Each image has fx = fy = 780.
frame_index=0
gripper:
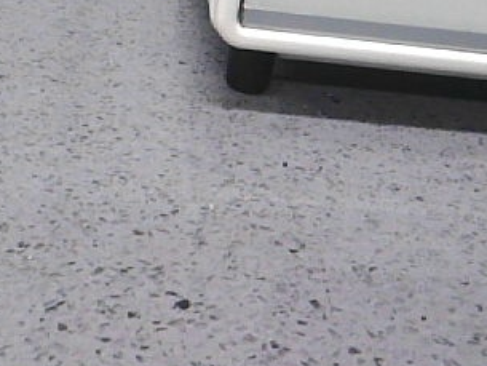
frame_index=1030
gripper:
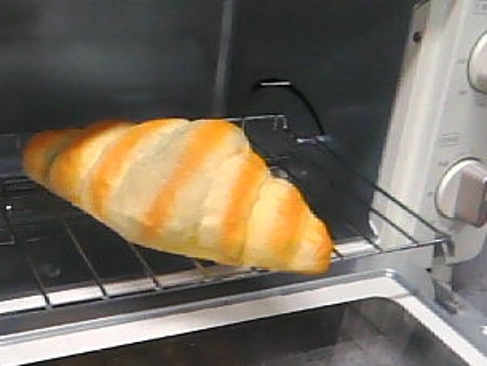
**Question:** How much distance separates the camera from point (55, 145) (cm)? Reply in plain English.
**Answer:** About 37.3 cm from the camera.

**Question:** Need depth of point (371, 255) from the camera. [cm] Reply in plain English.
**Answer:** It's 43.9 cm away.

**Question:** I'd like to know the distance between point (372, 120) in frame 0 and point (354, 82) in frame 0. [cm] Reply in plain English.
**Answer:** 3.2 cm or so.

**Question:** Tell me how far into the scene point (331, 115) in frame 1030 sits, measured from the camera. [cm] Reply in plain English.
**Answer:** About 49.0 cm.

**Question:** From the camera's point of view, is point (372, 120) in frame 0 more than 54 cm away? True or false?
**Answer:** false

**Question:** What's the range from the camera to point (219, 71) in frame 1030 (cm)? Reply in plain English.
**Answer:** That's 54.4 cm.

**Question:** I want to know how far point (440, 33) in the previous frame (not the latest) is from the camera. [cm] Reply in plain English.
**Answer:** About 27.3 cm from the camera.

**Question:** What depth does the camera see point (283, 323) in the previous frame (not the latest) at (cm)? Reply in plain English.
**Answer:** Its depth is about 19.9 cm.

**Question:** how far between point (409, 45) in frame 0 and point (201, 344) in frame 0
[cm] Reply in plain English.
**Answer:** About 13.2 cm apart.

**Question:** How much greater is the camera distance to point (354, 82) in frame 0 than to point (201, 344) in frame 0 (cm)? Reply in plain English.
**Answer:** 14.0 cm behind.

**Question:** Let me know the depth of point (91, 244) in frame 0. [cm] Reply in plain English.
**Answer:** Roughly 21.5 cm.

